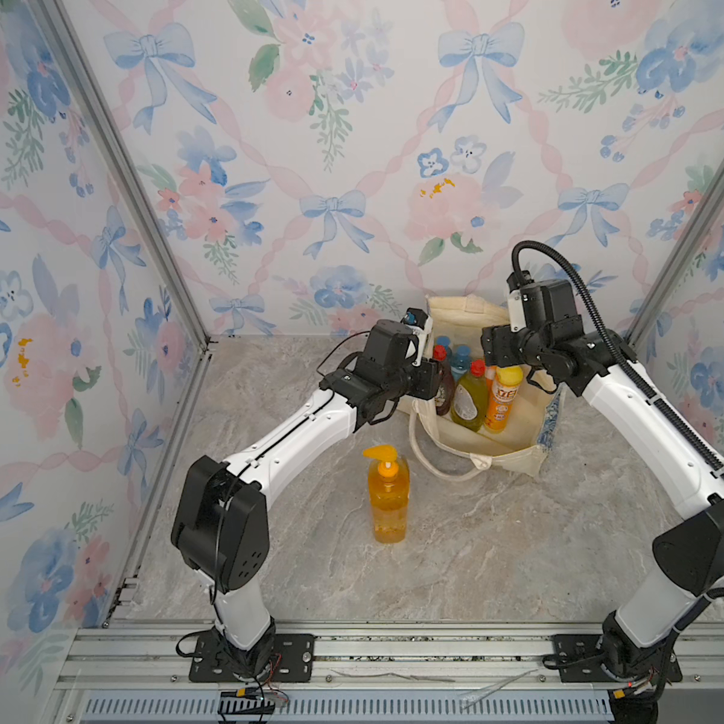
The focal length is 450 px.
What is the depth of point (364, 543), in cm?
88.5
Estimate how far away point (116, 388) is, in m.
0.891
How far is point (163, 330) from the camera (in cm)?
107.8
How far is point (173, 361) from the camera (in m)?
1.145
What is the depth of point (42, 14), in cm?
69.2
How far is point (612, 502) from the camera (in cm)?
94.0
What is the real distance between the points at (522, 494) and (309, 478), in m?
0.456
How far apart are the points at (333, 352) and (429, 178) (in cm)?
47.1
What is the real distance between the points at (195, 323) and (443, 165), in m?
0.745
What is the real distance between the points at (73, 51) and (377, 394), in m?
0.754
